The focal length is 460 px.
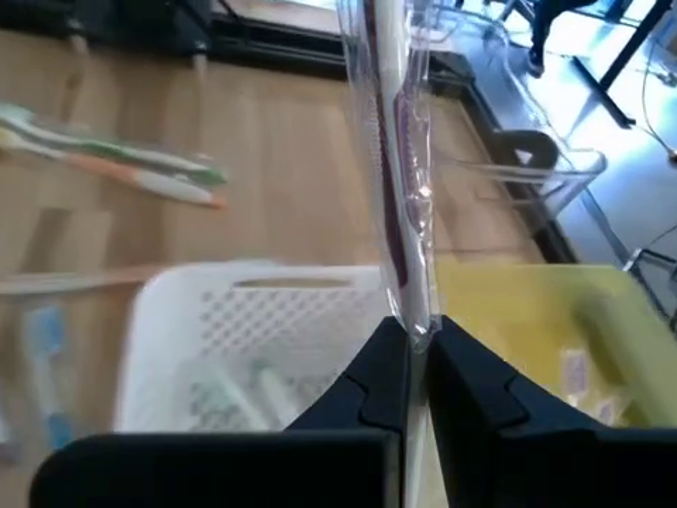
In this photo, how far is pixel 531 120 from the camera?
49.4cm

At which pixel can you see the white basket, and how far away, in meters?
(257,332), 0.267 meters

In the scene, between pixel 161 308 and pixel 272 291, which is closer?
pixel 161 308

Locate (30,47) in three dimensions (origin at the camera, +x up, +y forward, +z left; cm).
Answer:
(18.7, 43.6, 27.8)

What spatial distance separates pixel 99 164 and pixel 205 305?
7.54 inches

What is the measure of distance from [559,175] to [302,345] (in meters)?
0.311

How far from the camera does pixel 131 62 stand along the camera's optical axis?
457 mm

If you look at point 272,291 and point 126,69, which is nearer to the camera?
point 272,291

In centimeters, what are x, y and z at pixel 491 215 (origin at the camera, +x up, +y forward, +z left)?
(3.8, 43.3, -14.9)

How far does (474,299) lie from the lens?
0.339 meters

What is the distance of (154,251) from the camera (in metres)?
0.327

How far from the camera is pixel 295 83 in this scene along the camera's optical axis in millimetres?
502

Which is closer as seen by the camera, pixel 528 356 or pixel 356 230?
pixel 528 356

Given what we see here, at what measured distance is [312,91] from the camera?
1.639 feet

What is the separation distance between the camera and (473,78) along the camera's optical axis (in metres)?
0.559

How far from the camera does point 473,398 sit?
2.53 inches

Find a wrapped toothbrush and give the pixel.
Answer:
[397,184]

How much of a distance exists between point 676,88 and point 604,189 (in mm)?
1816

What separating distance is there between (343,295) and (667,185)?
265.1cm
